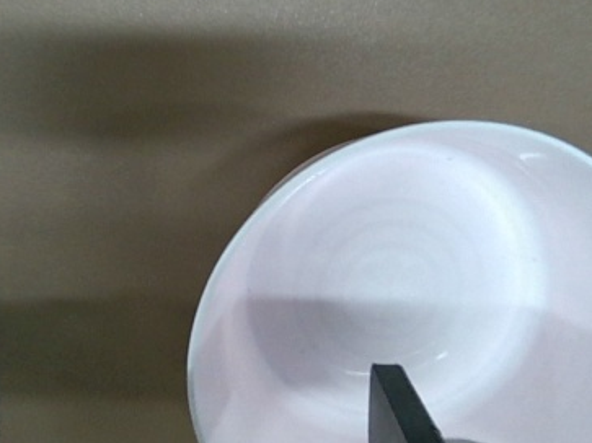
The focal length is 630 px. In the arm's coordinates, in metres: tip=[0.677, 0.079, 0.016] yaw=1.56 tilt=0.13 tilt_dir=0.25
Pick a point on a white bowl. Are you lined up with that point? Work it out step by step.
White bowl: pixel (475, 256)
Going straight down, the gripper lands at: (185, 375)
Offset right in the picture ≈ 0.086 m
Offset up in the picture ≈ 0.020 m
Picture right, in the arm's axes = (cos(yaw), sin(yaw)) = (cos(1.56), sin(1.56)) = (0.011, 1.000)
Picture up, in the arm's axes = (-sin(yaw), cos(yaw)) = (-1.000, 0.011)
Move = offset right * picture right + offset up * picture up = 0.086 * (0.011, 1.000) + 0.020 * (-1.000, 0.011) = (-0.019, 0.086) m
Target = tip + move = (0.677, 0.079) + (-0.019, 0.086) = (0.658, 0.165) m
Length of the move = sqrt((-0.019)^2 + 0.086^2) = 0.088 m
Lined up (within 0.02 m)? 0.088 >= 0.02, so no
